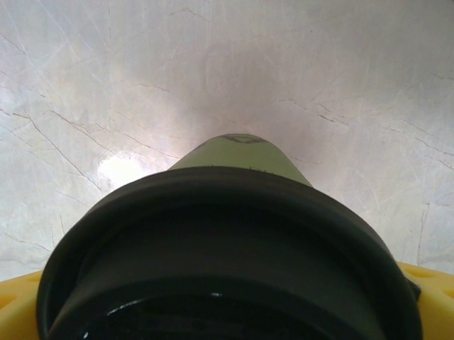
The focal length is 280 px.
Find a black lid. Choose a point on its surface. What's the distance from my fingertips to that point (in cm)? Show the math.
Where the fingertips would meet: at (228, 275), depth ~ 9.3 cm
Black lid: at (227, 233), depth ~ 5.3 cm
Forward = object depth - fingertip depth = 5.3 - 9.3 = -4.0 cm
Right of the fingertips ~ -0.1 cm
Down from the fingertips ~ -2.3 cm
Total distance = sqrt(forward**2 + right**2 + down**2) = sqrt((-4.0)**2 + (-0.1)**2 + (-2.3)**2) = 4.6 cm
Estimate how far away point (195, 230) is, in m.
0.054
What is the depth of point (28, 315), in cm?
6.6
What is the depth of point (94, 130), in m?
0.164
